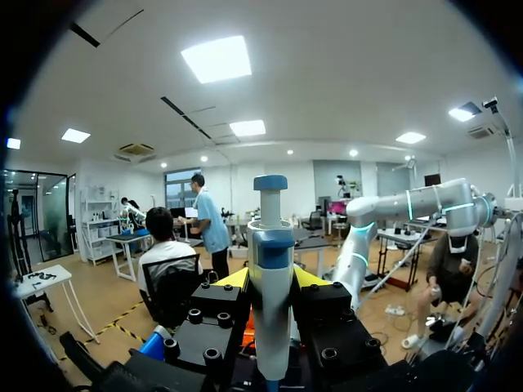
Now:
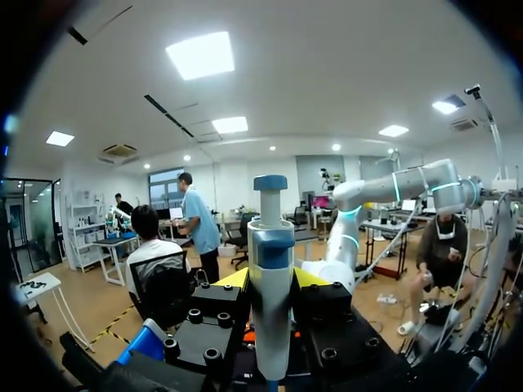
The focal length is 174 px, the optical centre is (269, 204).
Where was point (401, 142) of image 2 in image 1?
[418, 149]
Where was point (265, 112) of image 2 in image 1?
[282, 116]
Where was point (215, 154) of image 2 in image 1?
[232, 156]
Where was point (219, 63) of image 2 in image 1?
[235, 67]
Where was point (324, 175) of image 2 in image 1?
[340, 183]
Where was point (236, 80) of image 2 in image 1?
[253, 84]
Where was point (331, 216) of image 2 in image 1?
[346, 223]
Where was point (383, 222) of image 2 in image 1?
[397, 232]
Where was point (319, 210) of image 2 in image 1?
[334, 216]
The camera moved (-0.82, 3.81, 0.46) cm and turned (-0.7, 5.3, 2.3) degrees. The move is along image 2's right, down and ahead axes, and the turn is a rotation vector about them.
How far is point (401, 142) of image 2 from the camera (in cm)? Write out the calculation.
In image 1: (418, 149)
Lens distortion: too large to triangulate
Depth ≈ 400.5 cm
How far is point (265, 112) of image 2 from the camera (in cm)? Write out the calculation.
In image 1: (282, 116)
Lens distortion: too large to triangulate
Depth ≈ 262.3 cm
